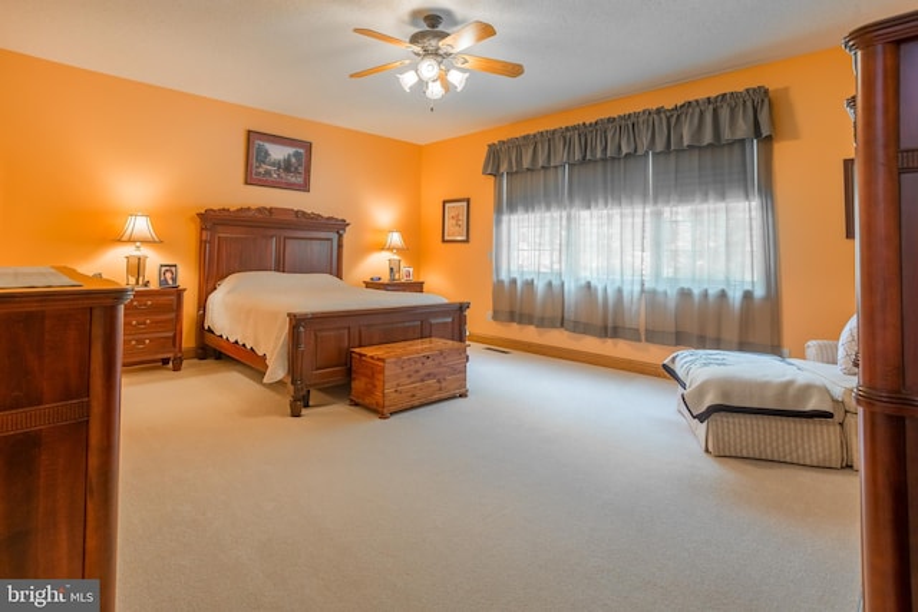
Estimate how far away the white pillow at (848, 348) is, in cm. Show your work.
Edge pixels: (855, 313), (854, 376)
Real size ≈ 35.1 cm
Apparent size = √((855 − 854)² + (376 − 313)²) = 63 px
Focal length ≈ 470 px
Depth = focal length × real size / apparent size = 470 × 35.1 / 63 = 261.9 cm
